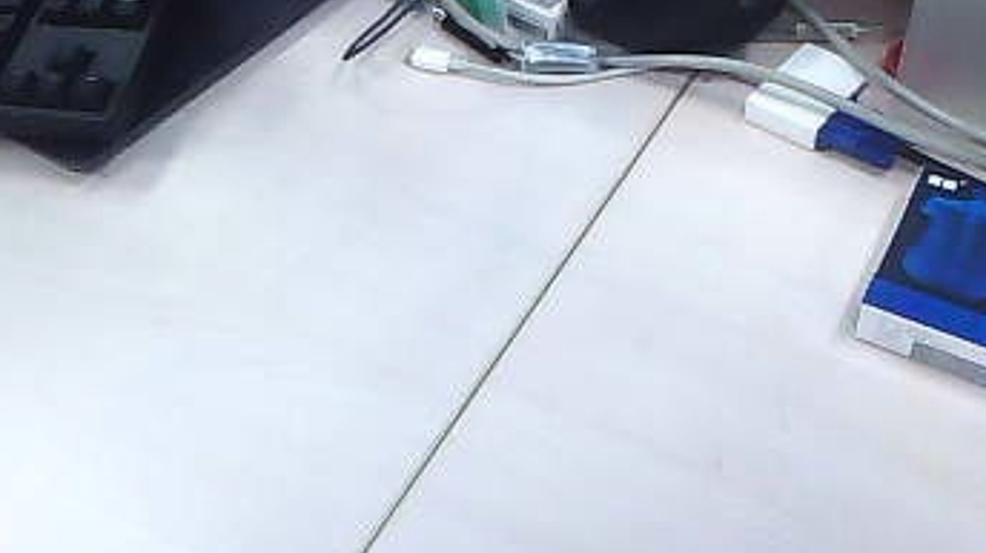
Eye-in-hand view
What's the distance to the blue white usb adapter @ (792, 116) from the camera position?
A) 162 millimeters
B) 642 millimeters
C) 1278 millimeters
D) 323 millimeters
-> B
